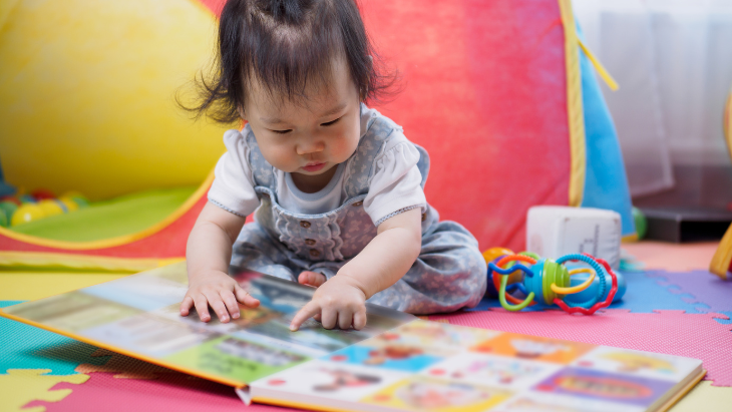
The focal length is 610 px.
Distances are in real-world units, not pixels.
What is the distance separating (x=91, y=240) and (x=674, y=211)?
1.36 m

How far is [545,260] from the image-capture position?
0.88 m

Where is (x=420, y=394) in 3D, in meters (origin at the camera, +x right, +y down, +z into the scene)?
(0.04, 0.15, 0.50)

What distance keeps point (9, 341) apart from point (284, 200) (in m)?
0.38

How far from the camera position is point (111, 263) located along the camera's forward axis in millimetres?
1127

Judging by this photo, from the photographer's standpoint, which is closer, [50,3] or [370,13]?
[370,13]

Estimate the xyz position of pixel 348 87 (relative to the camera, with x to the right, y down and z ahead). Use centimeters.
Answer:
(-2, -14, 72)

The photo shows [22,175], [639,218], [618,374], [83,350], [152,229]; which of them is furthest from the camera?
[22,175]

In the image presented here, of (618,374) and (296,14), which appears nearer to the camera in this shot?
(618,374)

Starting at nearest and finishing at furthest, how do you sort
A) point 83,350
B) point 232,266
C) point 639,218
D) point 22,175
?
point 83,350
point 232,266
point 639,218
point 22,175

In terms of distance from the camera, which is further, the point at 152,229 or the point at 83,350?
the point at 152,229

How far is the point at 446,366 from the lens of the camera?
0.56 meters

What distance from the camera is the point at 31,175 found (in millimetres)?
1803

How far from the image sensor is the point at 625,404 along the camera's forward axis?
1.55 feet

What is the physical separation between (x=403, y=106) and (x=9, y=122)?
3.96ft

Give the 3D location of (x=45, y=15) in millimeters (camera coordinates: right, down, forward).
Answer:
(-818, -487, 1569)

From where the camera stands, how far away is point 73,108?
5.54 feet

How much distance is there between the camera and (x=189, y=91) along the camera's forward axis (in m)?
1.61

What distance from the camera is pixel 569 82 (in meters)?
1.19

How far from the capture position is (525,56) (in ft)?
3.86

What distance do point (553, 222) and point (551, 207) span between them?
6cm

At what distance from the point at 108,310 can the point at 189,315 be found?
9 centimetres

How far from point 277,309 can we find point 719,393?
449mm
